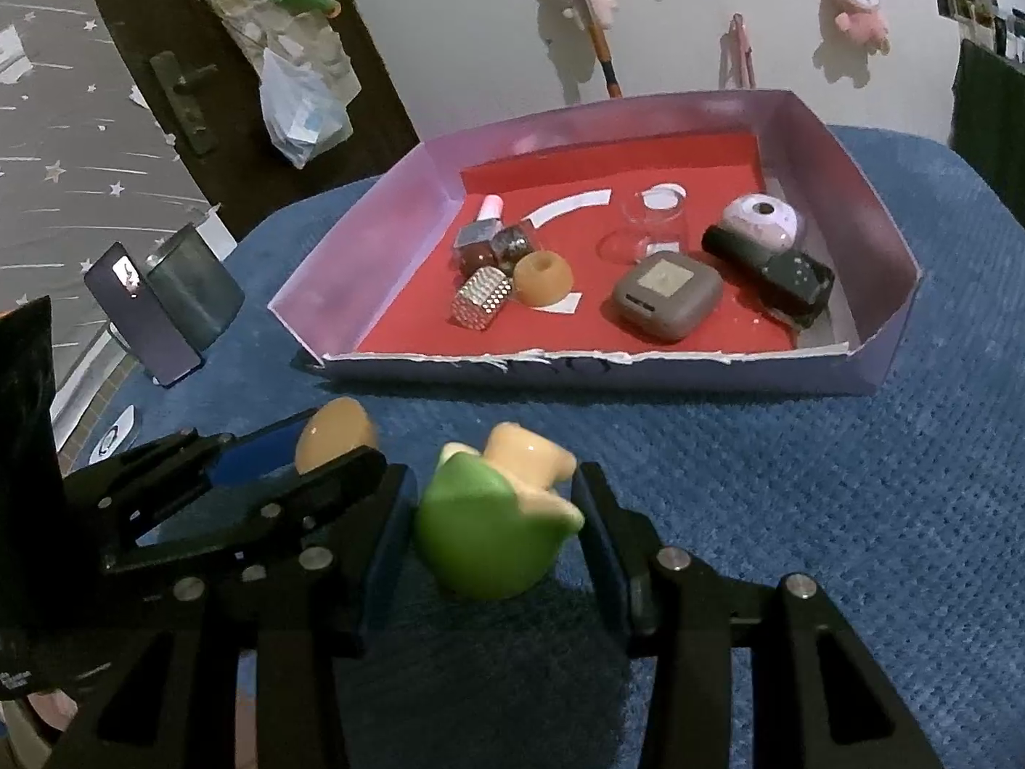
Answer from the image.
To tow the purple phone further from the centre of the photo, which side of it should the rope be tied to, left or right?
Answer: left
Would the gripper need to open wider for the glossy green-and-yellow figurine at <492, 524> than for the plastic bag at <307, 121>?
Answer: no
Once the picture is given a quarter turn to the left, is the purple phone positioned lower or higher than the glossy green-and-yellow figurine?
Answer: lower
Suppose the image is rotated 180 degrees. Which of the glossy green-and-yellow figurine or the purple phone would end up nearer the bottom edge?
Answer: the purple phone
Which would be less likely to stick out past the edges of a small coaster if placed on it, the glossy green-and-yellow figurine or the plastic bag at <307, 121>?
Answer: the glossy green-and-yellow figurine
